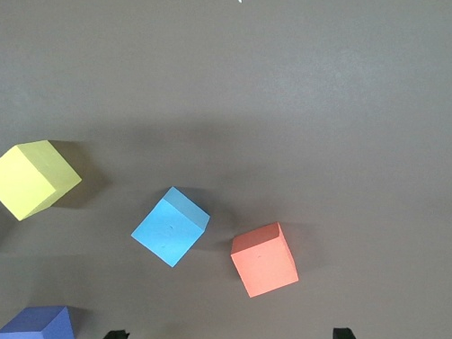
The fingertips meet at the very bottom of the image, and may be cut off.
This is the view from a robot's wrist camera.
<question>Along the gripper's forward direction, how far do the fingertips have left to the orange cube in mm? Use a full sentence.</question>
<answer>The axial distance from the jaws to the orange cube is 239 millimetres.</answer>
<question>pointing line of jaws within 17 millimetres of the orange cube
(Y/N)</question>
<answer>N.</answer>
